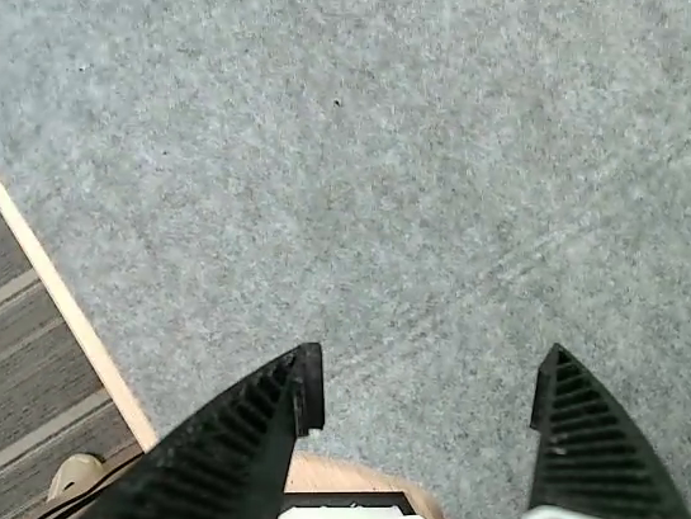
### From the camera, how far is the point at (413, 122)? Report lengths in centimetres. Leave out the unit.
26.5

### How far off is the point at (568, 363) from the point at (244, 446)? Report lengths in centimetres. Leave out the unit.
6.8

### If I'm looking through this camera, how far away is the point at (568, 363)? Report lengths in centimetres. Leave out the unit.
12.1

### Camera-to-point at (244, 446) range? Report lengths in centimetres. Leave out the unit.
10.1

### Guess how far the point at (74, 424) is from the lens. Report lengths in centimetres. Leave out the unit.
109.4

